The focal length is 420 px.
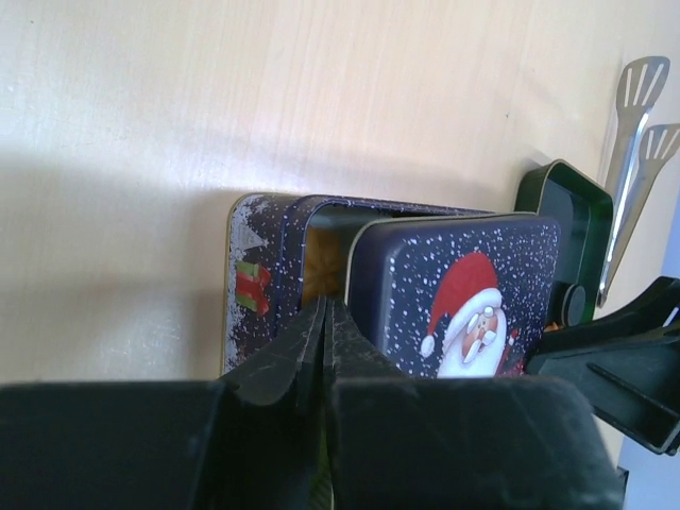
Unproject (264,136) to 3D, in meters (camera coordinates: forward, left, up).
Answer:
(0.185, 0.035, 0.056)

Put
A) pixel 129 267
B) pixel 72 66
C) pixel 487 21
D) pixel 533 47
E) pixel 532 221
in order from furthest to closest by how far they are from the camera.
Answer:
pixel 533 47 → pixel 487 21 → pixel 532 221 → pixel 129 267 → pixel 72 66

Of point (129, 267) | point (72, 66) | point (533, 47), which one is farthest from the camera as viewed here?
point (533, 47)

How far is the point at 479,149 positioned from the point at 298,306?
0.212 m

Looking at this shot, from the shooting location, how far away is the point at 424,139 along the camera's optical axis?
25.5 centimetres

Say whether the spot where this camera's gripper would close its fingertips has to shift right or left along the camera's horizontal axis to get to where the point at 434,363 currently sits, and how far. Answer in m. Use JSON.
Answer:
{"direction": "right", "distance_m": 0.044}

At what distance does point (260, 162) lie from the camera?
0.609 feet

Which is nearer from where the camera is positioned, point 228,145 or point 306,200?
point 306,200

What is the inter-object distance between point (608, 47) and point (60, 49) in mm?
487

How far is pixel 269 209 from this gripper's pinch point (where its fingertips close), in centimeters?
4.3

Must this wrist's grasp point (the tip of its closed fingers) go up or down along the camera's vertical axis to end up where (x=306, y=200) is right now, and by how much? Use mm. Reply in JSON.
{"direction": "up", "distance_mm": 38}

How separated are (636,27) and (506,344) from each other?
1.515ft

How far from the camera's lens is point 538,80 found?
0.338 metres

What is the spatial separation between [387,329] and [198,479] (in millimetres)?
114

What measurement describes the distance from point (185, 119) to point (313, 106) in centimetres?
6.4

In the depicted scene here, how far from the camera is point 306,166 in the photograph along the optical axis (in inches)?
7.95

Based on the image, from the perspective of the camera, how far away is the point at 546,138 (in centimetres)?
36.1

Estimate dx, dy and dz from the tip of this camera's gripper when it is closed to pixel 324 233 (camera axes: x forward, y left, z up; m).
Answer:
(0.012, 0.001, 0.027)

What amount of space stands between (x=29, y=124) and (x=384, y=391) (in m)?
0.150

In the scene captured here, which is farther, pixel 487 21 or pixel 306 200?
pixel 487 21

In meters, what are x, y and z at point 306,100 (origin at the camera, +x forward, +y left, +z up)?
(0.197, 0.017, 0.076)

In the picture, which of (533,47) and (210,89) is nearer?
(210,89)

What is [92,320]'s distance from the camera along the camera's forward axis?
0.495ft

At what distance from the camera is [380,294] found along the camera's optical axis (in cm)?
14.4

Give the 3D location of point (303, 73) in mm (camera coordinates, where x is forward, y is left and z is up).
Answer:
(193, 19, 88)

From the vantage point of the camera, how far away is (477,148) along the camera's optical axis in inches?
11.60

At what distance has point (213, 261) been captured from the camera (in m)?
0.178
